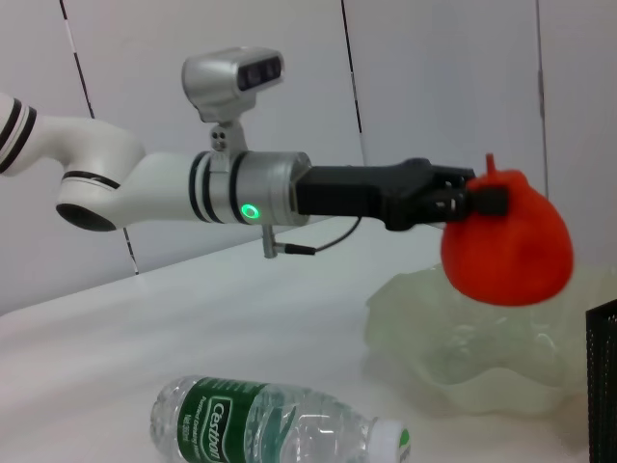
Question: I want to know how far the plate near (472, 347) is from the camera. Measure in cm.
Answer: ~51.2cm

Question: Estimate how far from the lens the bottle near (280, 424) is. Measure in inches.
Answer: ~14.7in

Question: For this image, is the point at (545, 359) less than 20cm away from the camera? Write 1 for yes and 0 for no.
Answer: 0

